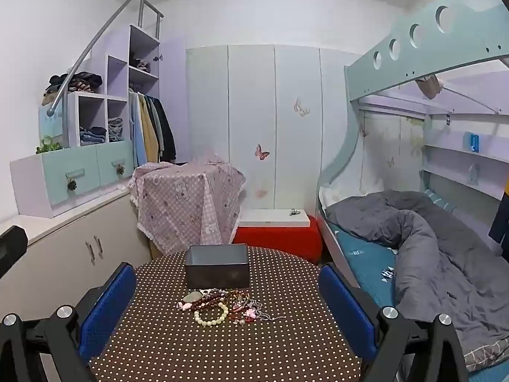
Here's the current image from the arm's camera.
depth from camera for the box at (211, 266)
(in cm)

46.9 cm

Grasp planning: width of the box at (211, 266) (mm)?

137 mm

